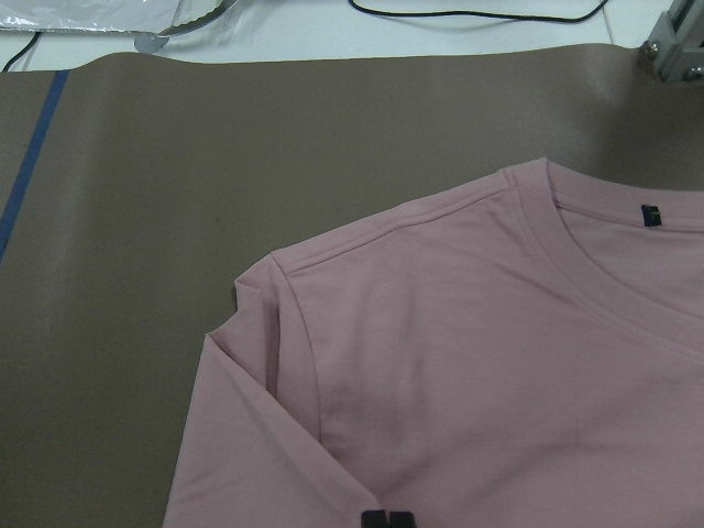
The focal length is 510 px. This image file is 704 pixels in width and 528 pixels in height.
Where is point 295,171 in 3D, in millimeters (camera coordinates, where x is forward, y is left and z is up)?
(290, 32, 54)

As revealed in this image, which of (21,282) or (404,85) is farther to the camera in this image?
(404,85)

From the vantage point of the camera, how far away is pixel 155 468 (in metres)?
0.23

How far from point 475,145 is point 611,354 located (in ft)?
0.43

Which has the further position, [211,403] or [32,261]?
[32,261]

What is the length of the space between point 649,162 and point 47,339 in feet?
1.07

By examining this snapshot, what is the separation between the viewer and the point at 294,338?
0.25 m

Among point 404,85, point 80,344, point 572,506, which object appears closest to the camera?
point 572,506

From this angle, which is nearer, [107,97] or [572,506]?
[572,506]

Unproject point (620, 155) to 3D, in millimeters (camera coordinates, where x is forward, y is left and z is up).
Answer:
(278, -146, 61)

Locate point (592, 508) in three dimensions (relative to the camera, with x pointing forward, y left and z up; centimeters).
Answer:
(20.5, -9.6, -9.7)

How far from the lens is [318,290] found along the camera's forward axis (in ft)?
0.84

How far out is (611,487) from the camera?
0.681ft

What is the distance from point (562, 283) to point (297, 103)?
0.18m

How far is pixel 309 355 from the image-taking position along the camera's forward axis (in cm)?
24.2

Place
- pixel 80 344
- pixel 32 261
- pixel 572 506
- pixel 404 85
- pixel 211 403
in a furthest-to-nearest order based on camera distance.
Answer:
pixel 404 85
pixel 32 261
pixel 80 344
pixel 211 403
pixel 572 506

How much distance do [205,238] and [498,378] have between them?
0.542 feet

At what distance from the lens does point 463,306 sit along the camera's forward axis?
0.809 ft

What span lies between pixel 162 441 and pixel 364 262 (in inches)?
4.97

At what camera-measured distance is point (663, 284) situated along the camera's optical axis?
244 millimetres

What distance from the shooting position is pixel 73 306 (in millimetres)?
262

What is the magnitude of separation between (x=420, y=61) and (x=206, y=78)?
0.14 metres

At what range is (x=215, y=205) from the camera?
284mm
